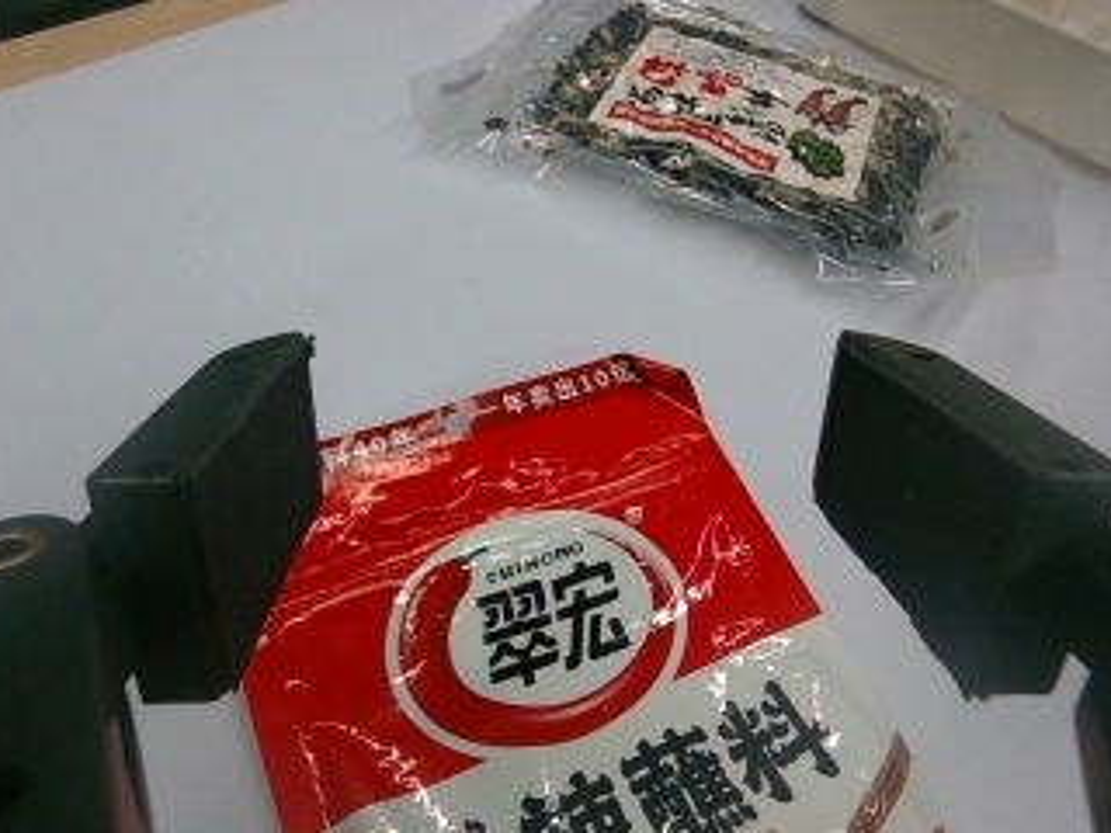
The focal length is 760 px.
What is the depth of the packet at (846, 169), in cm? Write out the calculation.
Physical span ≈ 27.1 cm
Endpoints: (495, 44), (1054, 244)
Span in the image = √((1054 - 495)² + (244 - 44)²) = 594 px
Depth = focal length × physical span / span in the image = 760 × 27.1 / 594 = 34.7 cm
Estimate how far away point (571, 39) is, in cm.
37.3
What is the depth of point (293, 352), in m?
0.100
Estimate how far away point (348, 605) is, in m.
0.204
